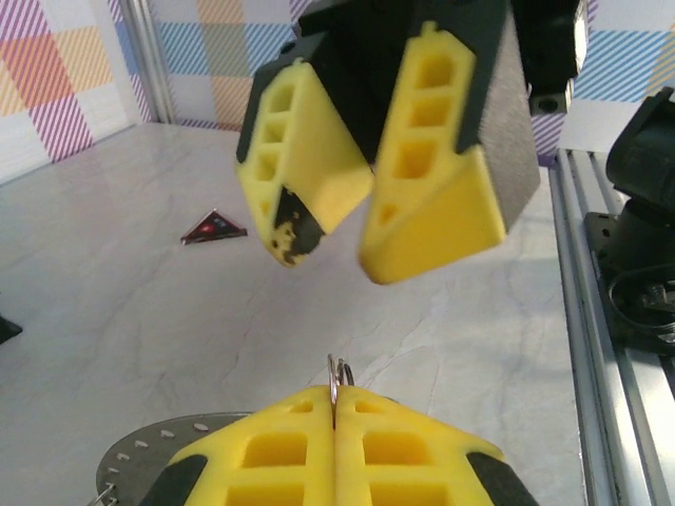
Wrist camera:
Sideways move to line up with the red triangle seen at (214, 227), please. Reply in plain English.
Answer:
For the fingers to line up with the red triangle seen at (214, 227), the hand should shift 128 mm to the left.
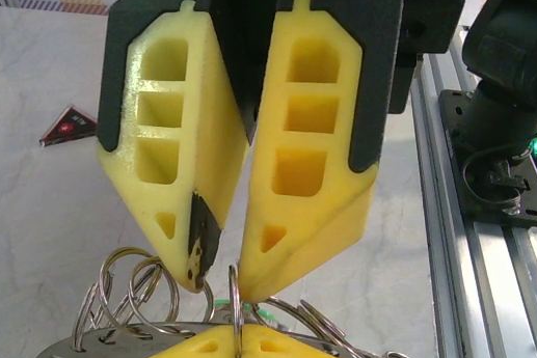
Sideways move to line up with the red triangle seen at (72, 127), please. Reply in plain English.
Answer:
For the fingers to line up with the red triangle seen at (72, 127), the hand should shift 173 mm to the left.
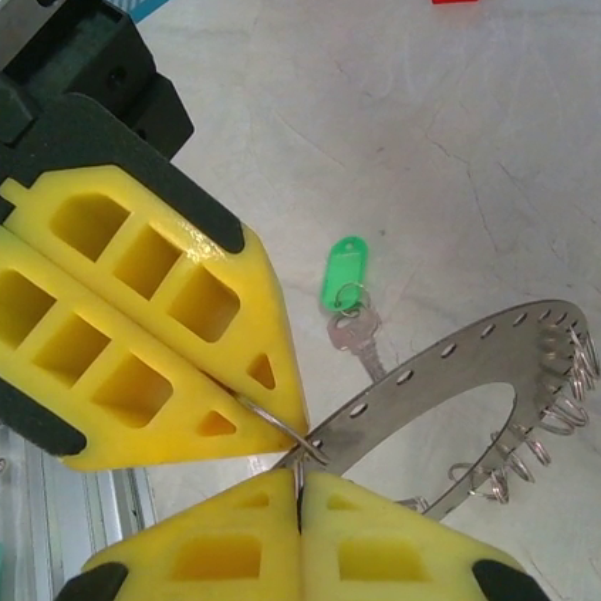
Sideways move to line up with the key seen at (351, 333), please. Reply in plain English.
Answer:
For the fingers to line up with the key seen at (351, 333), the hand should shift 29 mm to the right.
